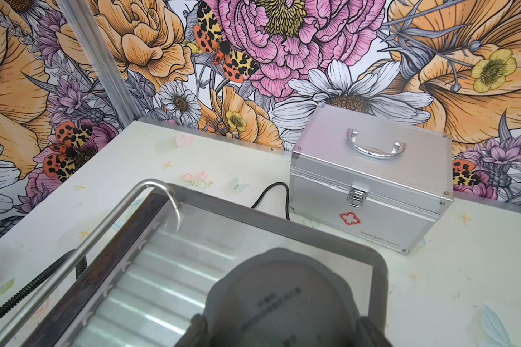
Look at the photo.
Would the silver case at 372,180 appear on the right or left if this photo were shown mirrored?
left

To slide the silver case at 372,180 away from the centre of the photo, which side of it should you push on, right or left?
left

Left or right: which direction should I push the ribbed top tray at 153,288 to close its gap with the photo's centre line?
right

